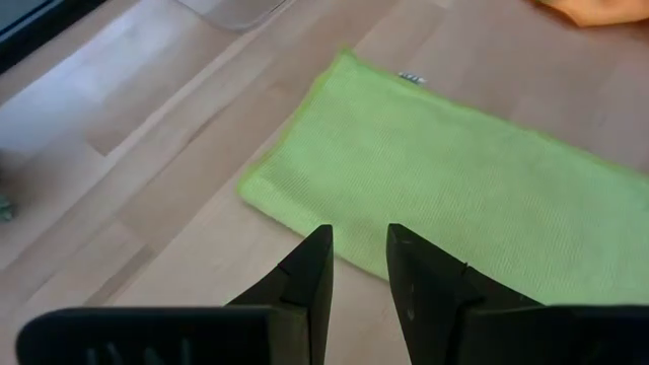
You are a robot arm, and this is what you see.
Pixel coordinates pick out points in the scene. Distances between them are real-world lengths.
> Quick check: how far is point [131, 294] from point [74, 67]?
Around 222 millimetres
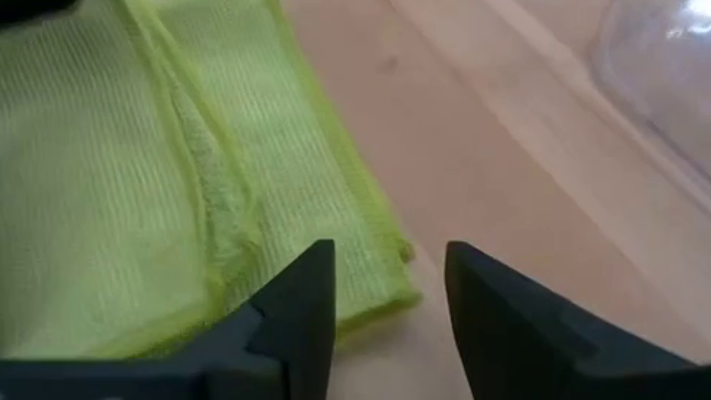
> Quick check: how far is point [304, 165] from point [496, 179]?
Around 61 millimetres
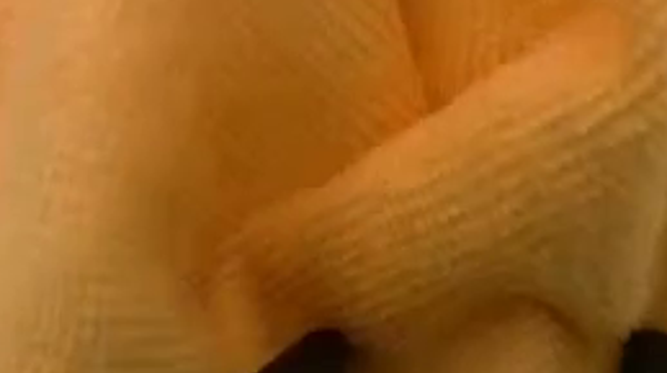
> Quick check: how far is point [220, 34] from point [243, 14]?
Around 4 millimetres
